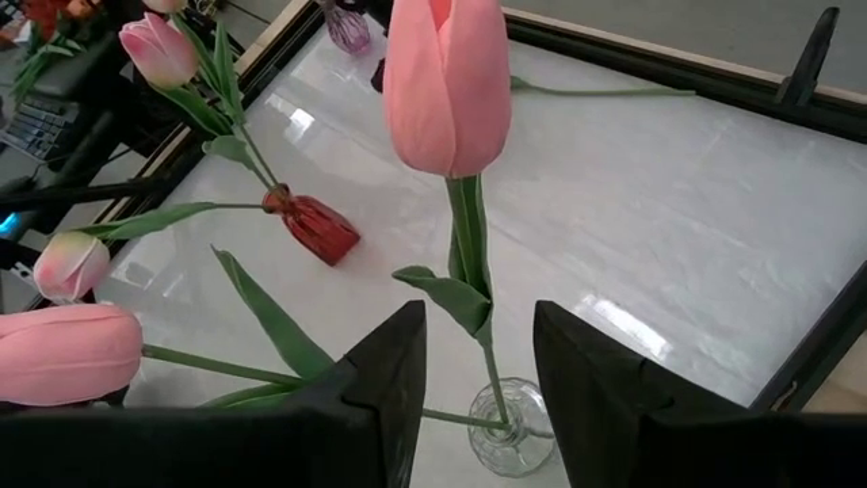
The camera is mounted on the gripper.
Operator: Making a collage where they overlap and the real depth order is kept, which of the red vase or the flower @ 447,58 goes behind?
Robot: The red vase.
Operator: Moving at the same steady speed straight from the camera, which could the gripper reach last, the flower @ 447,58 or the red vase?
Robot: The red vase.
